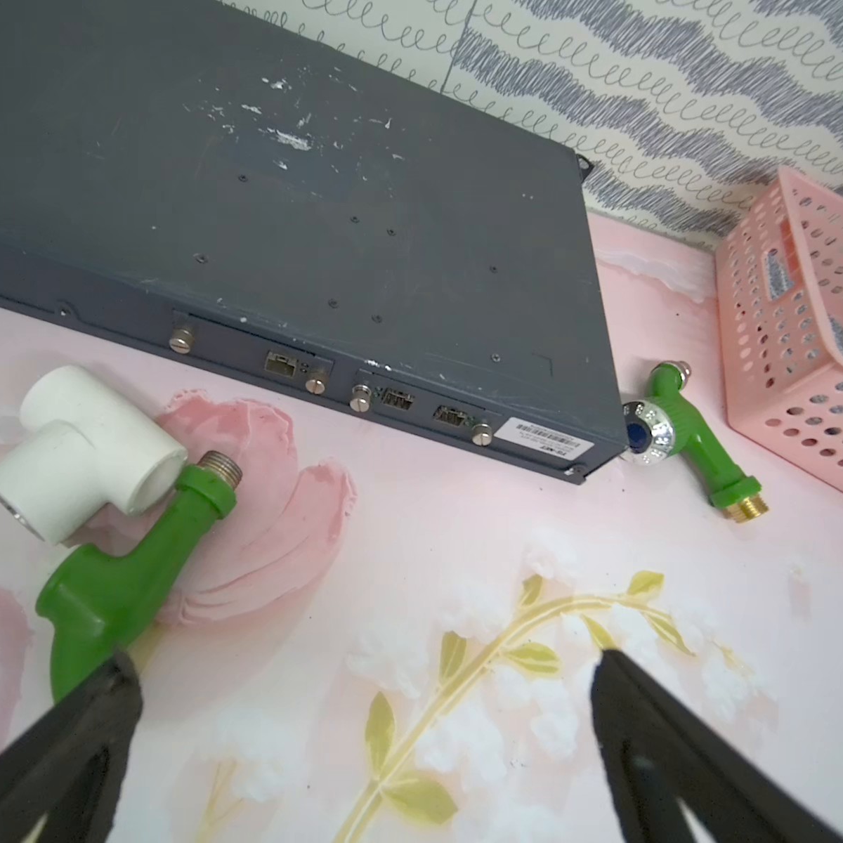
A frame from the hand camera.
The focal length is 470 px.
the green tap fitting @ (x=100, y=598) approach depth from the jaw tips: 0.06 m
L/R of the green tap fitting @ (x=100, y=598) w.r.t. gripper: left
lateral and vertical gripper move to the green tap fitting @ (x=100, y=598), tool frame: left by 0.10 m and down by 0.05 m
